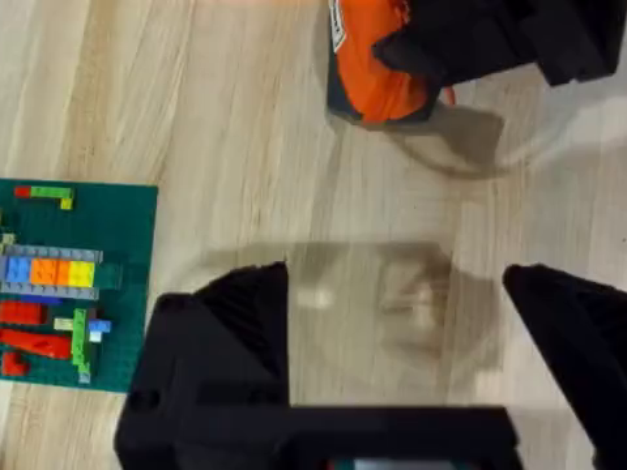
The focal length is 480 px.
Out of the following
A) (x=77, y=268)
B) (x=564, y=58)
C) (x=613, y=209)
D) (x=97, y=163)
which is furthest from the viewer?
(x=97, y=163)

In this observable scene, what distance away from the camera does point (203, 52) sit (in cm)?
38.2

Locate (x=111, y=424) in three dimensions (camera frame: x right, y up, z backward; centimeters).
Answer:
(-15.4, -14.5, -35.5)

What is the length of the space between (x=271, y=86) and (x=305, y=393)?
0.237 meters

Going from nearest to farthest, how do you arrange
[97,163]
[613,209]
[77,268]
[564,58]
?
[564,58]
[77,268]
[613,209]
[97,163]

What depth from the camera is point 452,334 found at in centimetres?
34.5

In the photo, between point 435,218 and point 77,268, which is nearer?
point 77,268

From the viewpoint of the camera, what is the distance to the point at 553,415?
0.335 meters

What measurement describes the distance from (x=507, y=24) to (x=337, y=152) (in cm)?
17.7

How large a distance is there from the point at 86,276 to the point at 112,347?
0.086 metres

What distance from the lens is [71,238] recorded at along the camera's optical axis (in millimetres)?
370

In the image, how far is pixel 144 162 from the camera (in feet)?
1.233

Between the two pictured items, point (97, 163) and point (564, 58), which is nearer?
point (564, 58)

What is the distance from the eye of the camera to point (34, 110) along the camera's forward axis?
0.387m

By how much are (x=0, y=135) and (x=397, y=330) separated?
36.0cm

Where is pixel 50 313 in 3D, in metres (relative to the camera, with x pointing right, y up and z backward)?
(-0.203, -0.061, -0.356)

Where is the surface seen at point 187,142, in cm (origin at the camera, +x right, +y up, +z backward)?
(-10.1, 7.3, -37.5)

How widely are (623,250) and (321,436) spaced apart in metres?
0.341

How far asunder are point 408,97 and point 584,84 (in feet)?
0.490

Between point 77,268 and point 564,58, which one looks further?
point 77,268

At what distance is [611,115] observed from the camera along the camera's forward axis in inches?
13.95

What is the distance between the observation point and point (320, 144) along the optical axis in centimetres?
36.7

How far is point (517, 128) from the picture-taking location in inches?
14.09
